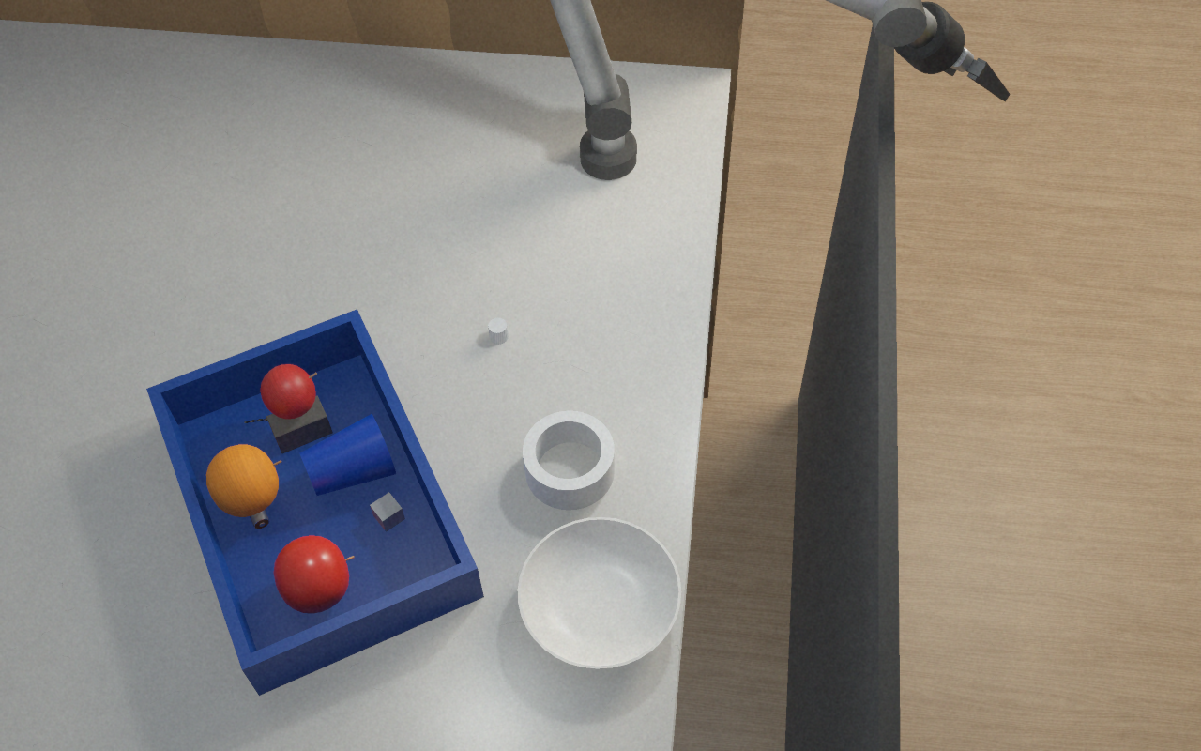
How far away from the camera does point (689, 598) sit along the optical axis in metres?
2.424

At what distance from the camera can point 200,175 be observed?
1827mm

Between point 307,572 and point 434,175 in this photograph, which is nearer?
point 307,572

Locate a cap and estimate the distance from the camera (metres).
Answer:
[498, 330], 1.642 metres

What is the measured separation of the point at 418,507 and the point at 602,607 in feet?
0.811

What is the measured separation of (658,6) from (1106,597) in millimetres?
1365

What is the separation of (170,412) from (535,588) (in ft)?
1.597

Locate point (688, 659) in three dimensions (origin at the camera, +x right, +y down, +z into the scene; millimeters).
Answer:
(156, 504, 2359)

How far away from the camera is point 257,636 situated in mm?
1449

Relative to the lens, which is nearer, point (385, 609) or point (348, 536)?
point (385, 609)

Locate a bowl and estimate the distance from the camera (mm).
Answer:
(599, 592), 1469 mm

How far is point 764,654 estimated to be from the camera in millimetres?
2362

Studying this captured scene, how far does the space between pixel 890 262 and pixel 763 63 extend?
174.6 centimetres

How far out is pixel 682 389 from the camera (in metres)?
1.619

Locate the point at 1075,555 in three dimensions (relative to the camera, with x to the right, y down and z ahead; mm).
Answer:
(880, 333, 2457)

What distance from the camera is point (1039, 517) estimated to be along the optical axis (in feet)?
8.205

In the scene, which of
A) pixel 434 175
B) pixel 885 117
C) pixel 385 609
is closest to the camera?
pixel 385 609

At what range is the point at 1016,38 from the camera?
3.212 meters

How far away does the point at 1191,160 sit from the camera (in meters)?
2.986
